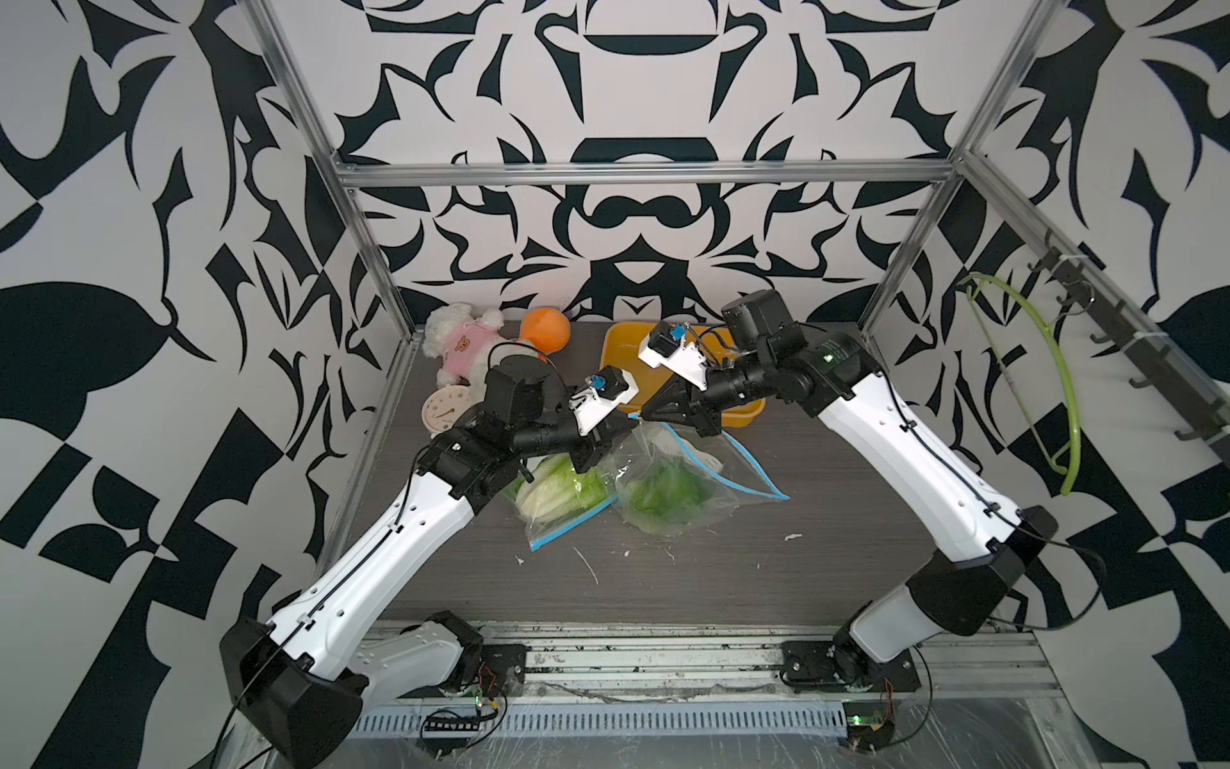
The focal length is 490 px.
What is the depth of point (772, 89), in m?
0.85
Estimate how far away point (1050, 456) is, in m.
0.72
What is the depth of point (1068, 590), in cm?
73.7
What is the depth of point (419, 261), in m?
1.11
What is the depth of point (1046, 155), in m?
0.77
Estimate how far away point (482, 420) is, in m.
0.54
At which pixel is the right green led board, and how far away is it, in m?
(867, 722), 0.712 m
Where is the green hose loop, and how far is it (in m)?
(1073, 450), 0.675 m
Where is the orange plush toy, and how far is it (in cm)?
(547, 329), 112.2 cm
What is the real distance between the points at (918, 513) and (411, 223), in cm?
103.8
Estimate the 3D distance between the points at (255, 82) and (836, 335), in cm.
95.8
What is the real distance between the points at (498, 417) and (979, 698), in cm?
83.9
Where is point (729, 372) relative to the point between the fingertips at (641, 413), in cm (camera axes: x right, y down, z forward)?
10.2, -5.6, -7.9
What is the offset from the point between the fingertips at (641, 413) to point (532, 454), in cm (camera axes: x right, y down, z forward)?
-13.4, 4.2, -8.2
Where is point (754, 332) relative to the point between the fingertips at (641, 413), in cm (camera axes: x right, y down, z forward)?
12.2, -10.1, -11.1
